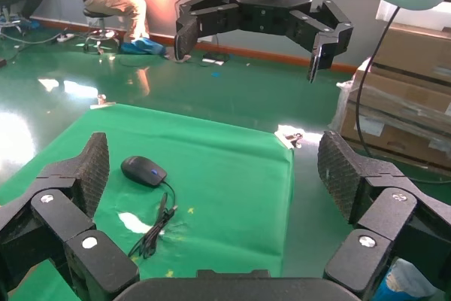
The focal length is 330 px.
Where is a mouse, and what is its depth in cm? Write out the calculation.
Position in the image: (140, 169)
Opposite edges: (123, 161), (162, 180)
Size in the image = sqrt((162 - 123)**2 + (180 - 161)**2) = 43 px
Real size ~ 9.7 cm
Depth = focal length * real size / size in the image = 330 * 9.7 / 43 = 74.4 cm
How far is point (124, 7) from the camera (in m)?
3.121
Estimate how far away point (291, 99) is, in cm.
262.7
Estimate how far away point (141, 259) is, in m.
0.561
